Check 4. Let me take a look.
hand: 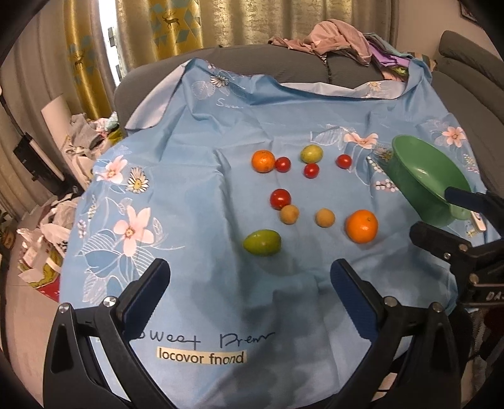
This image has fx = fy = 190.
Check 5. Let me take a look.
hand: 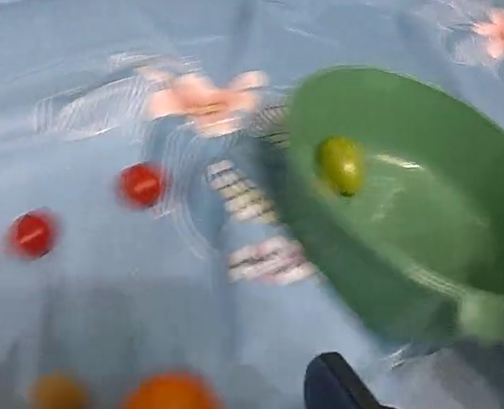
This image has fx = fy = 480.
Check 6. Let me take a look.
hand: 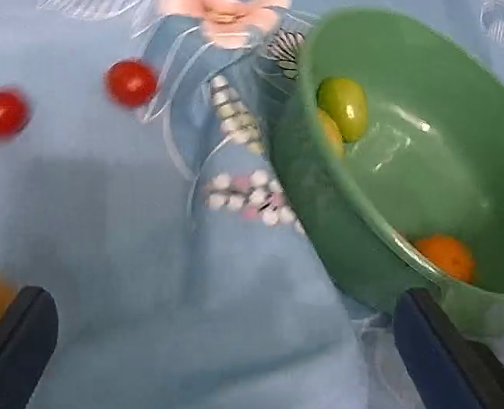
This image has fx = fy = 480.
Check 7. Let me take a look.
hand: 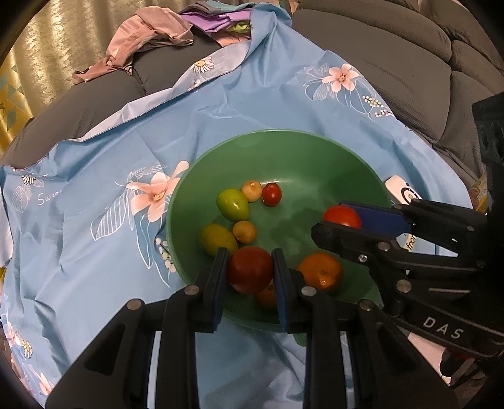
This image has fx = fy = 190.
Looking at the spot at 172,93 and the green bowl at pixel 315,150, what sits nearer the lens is the green bowl at pixel 315,150.
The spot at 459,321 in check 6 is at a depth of 19.4 centimetres.
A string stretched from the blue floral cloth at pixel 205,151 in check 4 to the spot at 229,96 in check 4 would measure 31.3 centimetres.
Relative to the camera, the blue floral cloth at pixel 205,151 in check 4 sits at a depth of 33.0 centimetres.
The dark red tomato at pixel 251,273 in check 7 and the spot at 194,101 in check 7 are 45.8 centimetres apart.
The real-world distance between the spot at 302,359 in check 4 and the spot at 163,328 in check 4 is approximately 15.2 centimetres.
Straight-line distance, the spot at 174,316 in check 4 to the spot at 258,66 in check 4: 66.1 centimetres.
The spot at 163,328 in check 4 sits 17.0 centimetres from the camera.
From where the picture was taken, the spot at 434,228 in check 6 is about 31.3 centimetres away.
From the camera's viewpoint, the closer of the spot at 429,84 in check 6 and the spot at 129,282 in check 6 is the spot at 129,282 in check 6.
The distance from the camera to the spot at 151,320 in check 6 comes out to 21.2 centimetres.
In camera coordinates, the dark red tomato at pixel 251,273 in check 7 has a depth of 9.9 centimetres.
